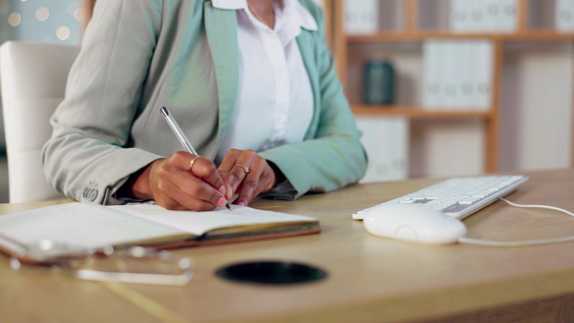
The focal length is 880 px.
- the computer mouse @ (413,224)/the white keyboard @ (458,194) closer to camera: The computer mouse
- width of the pen @ (181,137) in scene: 8 mm
- the eyeglasses @ (111,264) len: 132 mm
- nearer item, the pen @ (181,137) vs the eyeglasses @ (111,264): The eyeglasses
